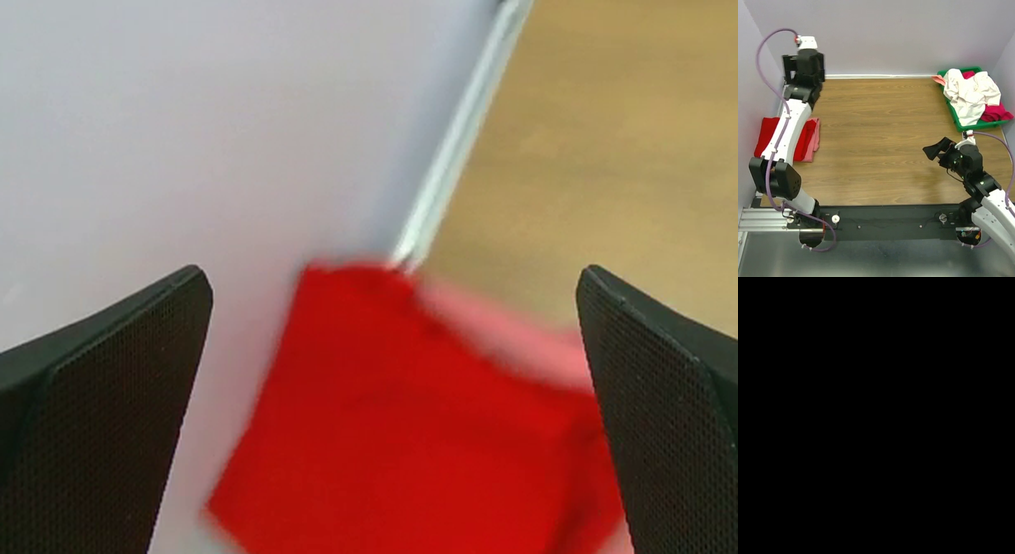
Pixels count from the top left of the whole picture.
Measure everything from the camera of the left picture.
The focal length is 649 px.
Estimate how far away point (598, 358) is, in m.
0.14
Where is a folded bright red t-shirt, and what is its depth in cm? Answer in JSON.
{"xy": [413, 449], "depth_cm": 39.0}
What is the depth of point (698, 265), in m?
0.41
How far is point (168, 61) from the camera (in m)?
0.32
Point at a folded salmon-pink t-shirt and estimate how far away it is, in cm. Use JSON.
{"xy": [536, 350], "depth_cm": 39.9}
